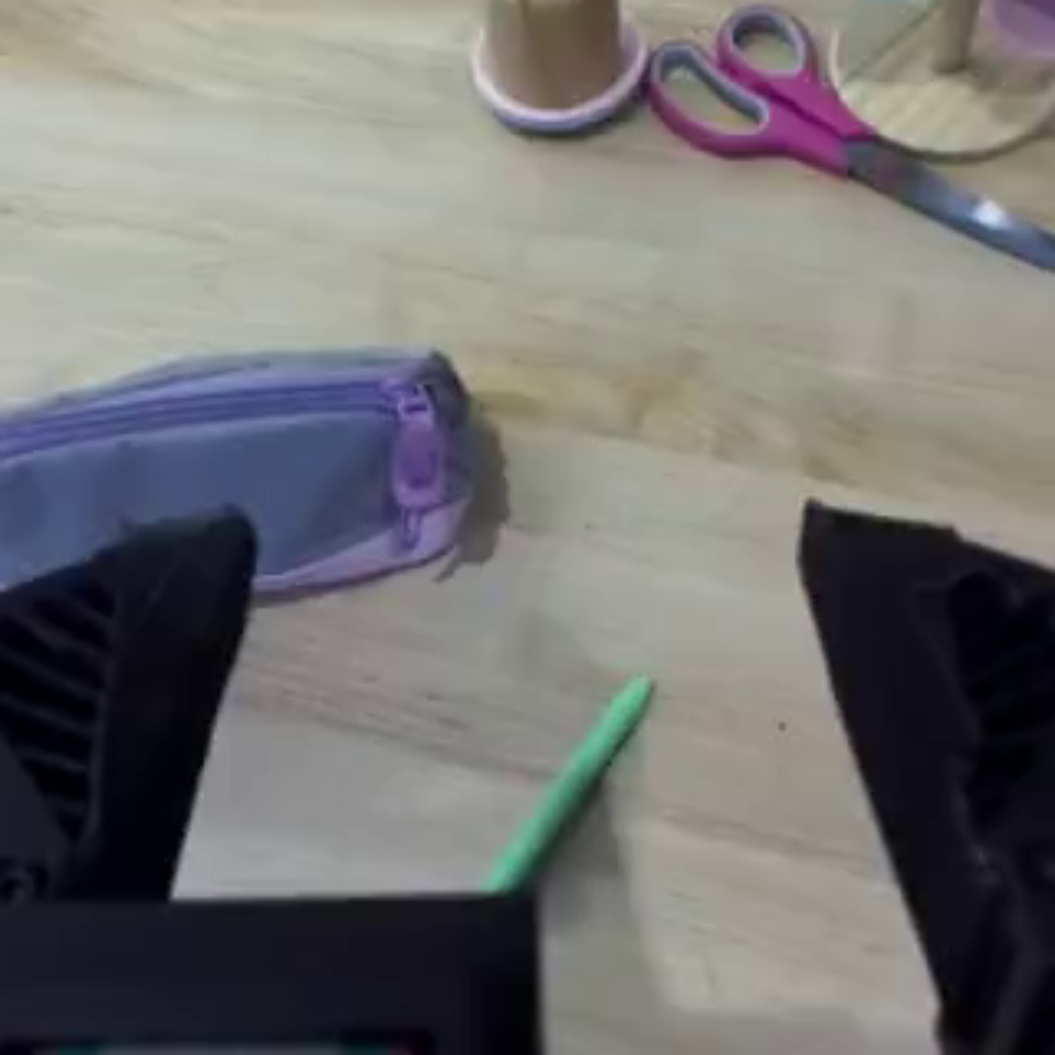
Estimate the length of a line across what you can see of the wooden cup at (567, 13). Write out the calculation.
Actual size ≈ 5.4 cm
Opposite edges: (488, 13), (619, 13)
Size in the image = 619 - 488 = 131 px
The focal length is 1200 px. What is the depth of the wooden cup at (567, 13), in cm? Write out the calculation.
Depth = focal length × actual size / size in the image = 1200 × 5.4 / 131 = 49.5 cm
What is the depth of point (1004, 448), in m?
0.445
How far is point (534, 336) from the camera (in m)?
0.494
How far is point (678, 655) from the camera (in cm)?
42.8
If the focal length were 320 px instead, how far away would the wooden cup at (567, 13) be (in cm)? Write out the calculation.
Depth = focal length × actual size / size in the image = 320 × 5.4 / 131 = 13.2 cm
